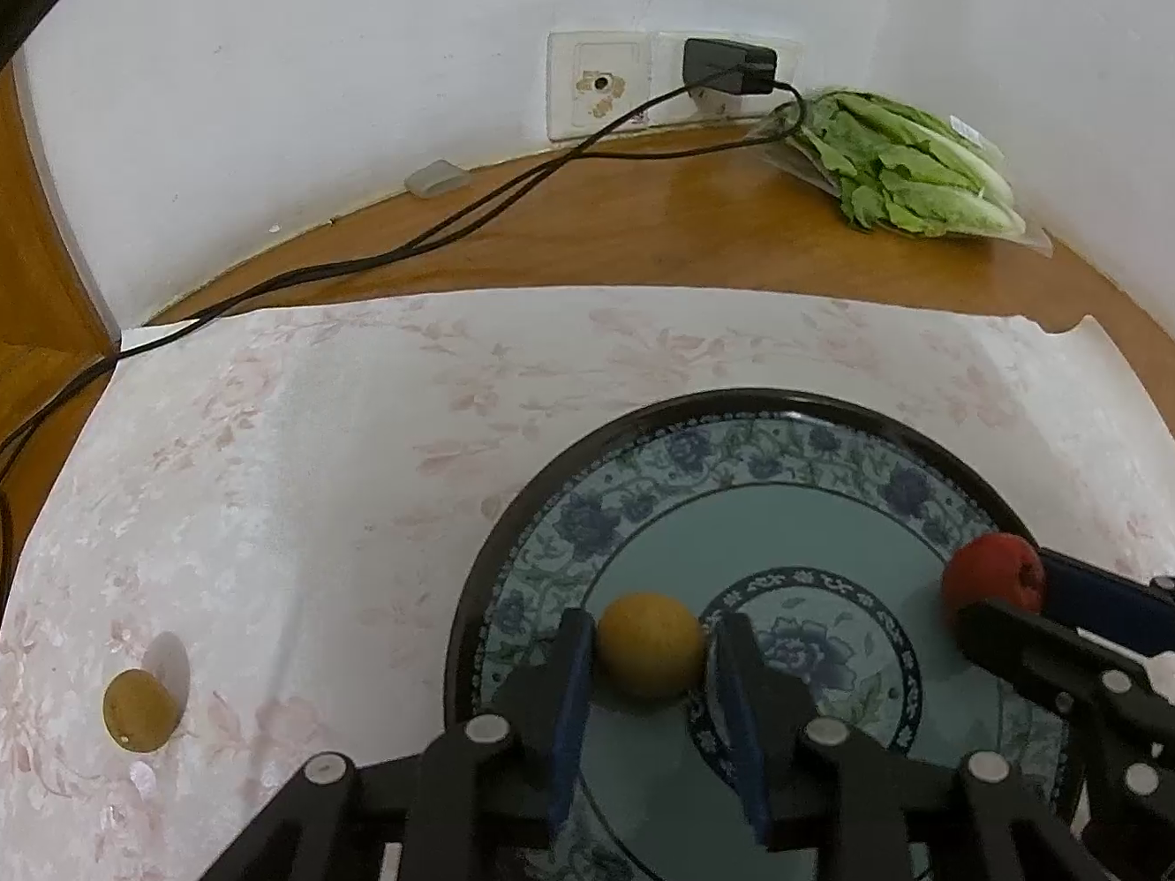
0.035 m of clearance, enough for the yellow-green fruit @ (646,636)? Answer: Yep
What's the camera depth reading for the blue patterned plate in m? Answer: 0.157 m
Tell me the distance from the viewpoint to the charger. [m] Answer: 0.313 m
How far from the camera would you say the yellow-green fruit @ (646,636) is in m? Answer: 0.111 m
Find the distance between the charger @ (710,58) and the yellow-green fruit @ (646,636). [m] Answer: 0.413 m
